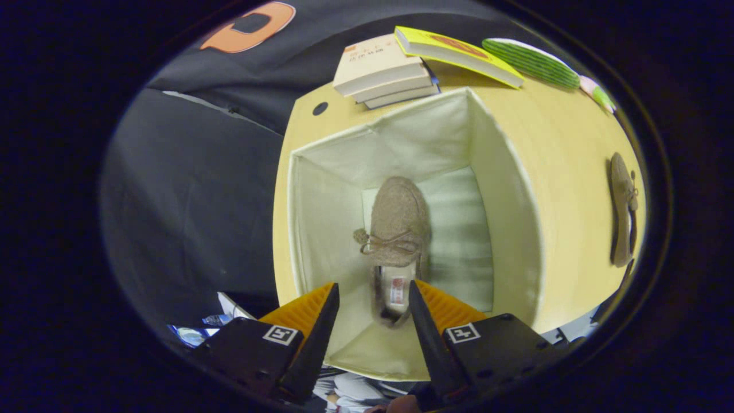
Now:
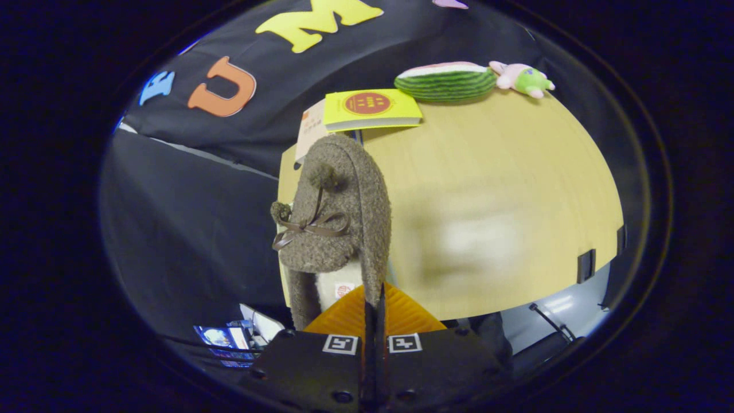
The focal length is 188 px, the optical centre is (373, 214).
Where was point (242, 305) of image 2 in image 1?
[220, 294]
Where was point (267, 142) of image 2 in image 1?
[276, 85]
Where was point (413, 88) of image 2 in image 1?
[513, 53]
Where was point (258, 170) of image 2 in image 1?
[255, 121]
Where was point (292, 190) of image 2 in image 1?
[306, 141]
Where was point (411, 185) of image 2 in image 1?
[524, 157]
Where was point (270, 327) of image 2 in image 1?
hidden
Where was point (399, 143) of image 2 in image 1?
[496, 101]
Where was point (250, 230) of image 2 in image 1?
[237, 198]
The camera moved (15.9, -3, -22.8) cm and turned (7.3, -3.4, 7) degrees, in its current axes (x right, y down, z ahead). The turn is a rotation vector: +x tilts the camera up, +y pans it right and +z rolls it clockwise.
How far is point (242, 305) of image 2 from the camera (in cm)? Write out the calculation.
Same point in image 1: (220, 294)
Lens distortion: too large to triangulate
Depth by eye ≈ 74.0 cm
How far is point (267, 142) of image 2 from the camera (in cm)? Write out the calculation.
Same point in image 1: (276, 85)
Lens distortion: too large to triangulate
Depth by eye ≈ 78.6 cm
